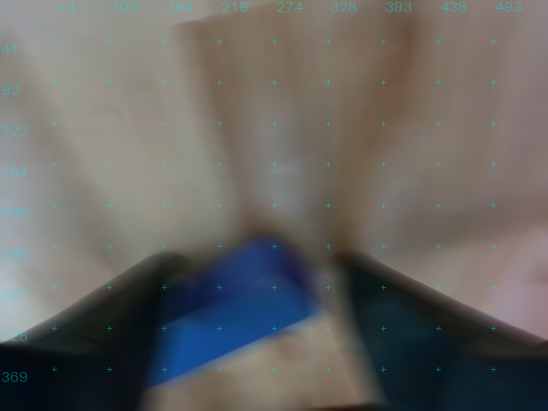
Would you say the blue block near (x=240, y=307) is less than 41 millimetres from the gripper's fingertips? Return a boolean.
True
